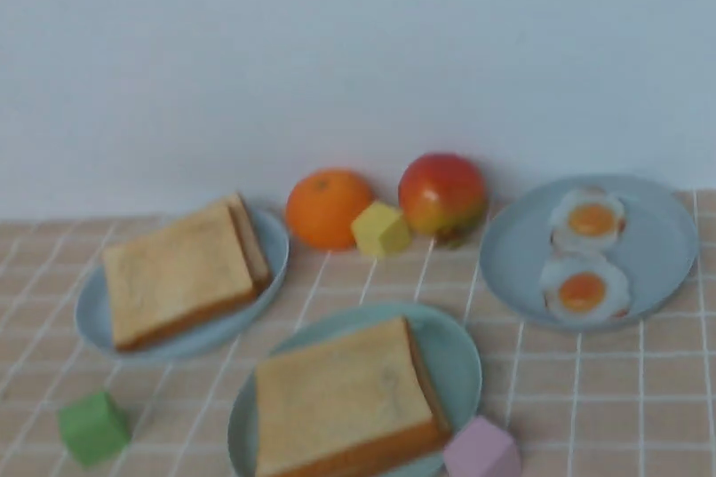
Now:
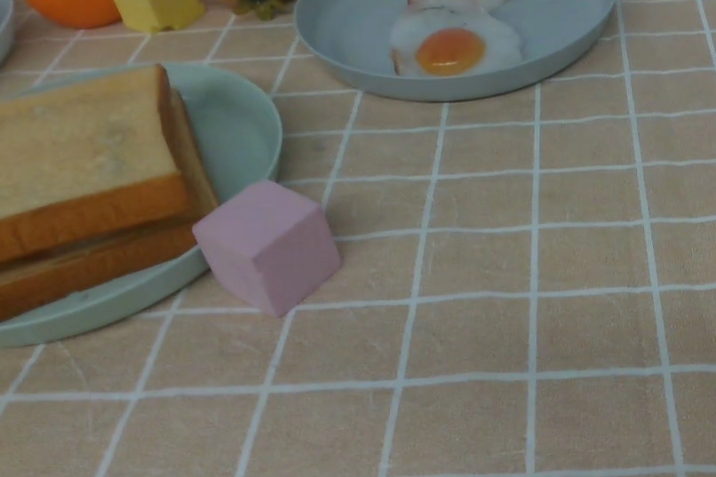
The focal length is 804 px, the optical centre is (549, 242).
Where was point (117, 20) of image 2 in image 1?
[352, 245]
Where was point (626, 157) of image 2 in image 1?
[701, 390]
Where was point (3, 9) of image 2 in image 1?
[283, 245]
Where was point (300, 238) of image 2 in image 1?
[503, 461]
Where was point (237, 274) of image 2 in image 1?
out of view
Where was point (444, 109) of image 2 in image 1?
[579, 339]
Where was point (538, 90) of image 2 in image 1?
[642, 325]
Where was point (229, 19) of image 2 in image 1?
[429, 245]
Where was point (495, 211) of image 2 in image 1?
[616, 431]
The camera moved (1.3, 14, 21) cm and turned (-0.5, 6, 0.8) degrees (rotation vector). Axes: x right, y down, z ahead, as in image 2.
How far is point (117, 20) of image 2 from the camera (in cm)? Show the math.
In image 1: (352, 245)
Lens distortion: small
Without the rotation = (352, 245) rotated by (0.5, -6, -0.8) degrees = (260, 241)
Disparity in y = 241 - 20 = 221 px
Pixels from centre = 241 - 242 = -1 px
Depth = (focal length * move down - pixels from centre * move ahead) / disparity = (804 * 14 - (-1) * 21) / 221 = (11256 - (-21)) / 221 = 11277 / 221 = 51.0 cm
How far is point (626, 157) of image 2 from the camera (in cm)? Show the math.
In image 1: (701, 390)
Lens distortion: small
Without the rotation = (701, 390) rotated by (0.5, -6, -0.8) degrees = (617, 379)
Disparity in y = 379 - 157 = 222 px
Pixels from centre = 379 - 242 = 137 px
Depth = (focal length * move down - pixels from centre * move ahead) / disparity = (804 * 14 - 137 * 21) / 222 = (11256 - 2877) / 222 = 8379 / 222 = 37.7 cm
